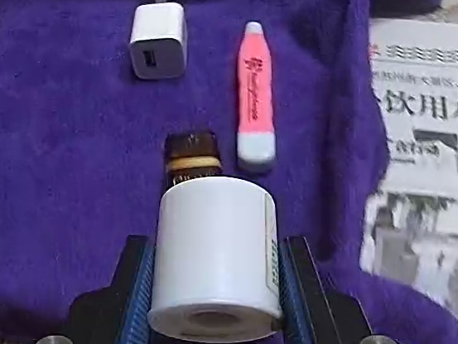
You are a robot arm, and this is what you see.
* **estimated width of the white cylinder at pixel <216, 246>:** 0.03 meters
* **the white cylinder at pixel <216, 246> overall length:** 0.04 meters
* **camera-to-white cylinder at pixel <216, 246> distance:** 0.10 meters
